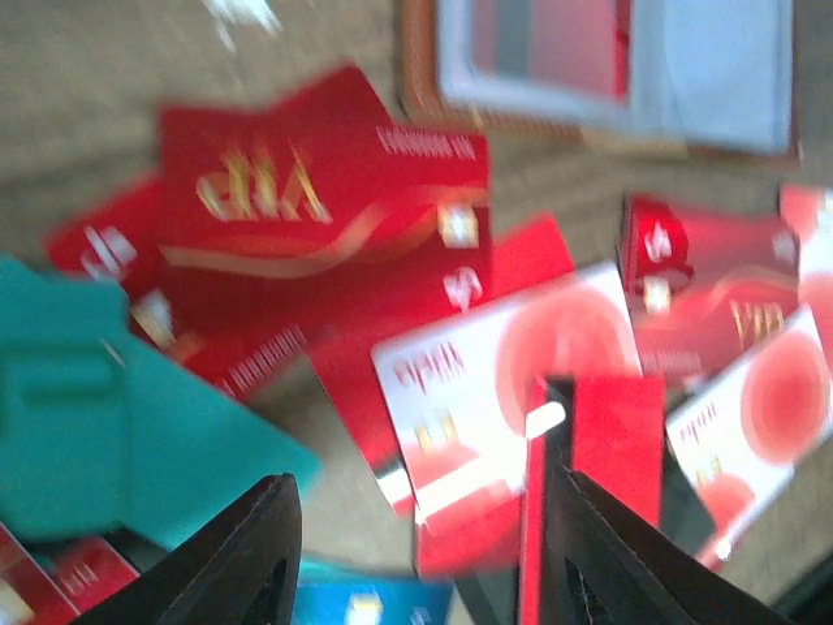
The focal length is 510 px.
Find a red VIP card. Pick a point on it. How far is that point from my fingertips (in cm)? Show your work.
Where the fingertips would meet: at (425, 502), depth ≈ 9.5 cm
Red VIP card: at (710, 279), depth ≈ 18.3 cm
Forward = object depth − fingertip depth = 18.3 − 9.5 = 8.8 cm
Right of the fingertips ≈ 10.3 cm
Down from the fingertips ≈ -4.8 cm
Total distance = √(forward² + right² + down²) = √(8.8² + 10.3² + (-4.8)²) = 14.4 cm
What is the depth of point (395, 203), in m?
0.137
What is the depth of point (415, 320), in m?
0.140
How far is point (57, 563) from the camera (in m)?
0.108
